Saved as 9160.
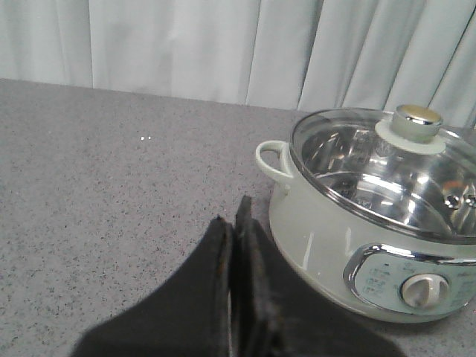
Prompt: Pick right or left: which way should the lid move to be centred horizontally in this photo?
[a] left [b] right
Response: a

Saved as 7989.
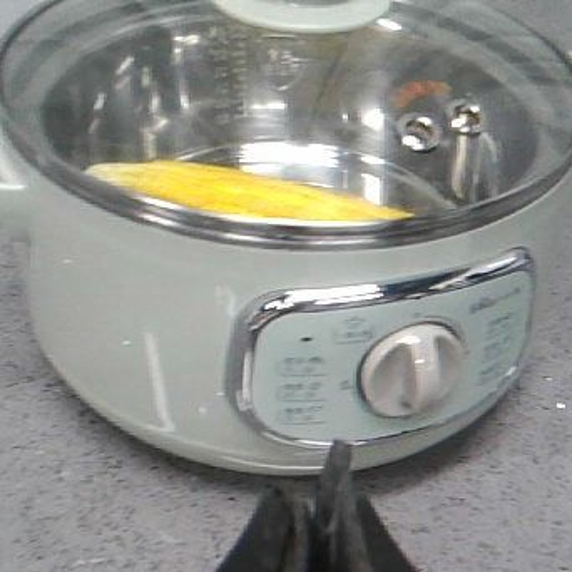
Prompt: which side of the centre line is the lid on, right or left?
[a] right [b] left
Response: a

